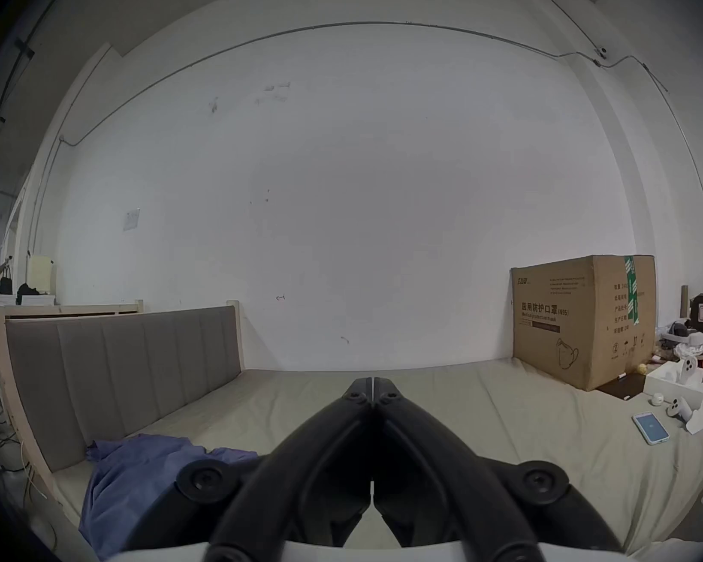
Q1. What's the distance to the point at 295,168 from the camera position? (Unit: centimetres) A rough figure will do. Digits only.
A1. 129

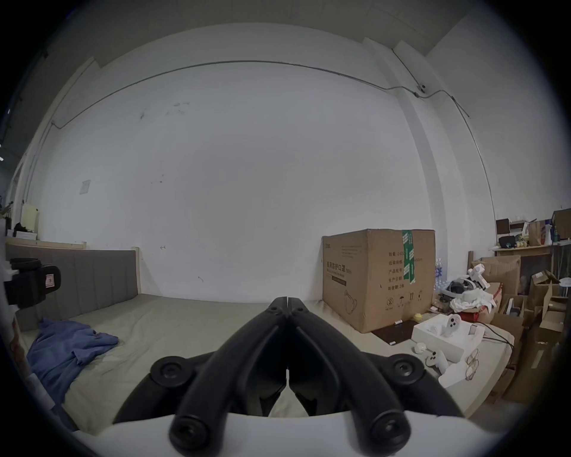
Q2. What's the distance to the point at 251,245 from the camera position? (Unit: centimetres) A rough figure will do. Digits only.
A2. 122

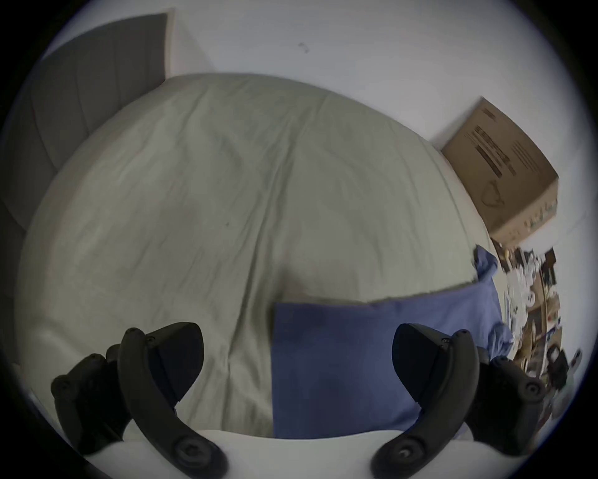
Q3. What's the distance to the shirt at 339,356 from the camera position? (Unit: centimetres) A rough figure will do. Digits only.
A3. 14

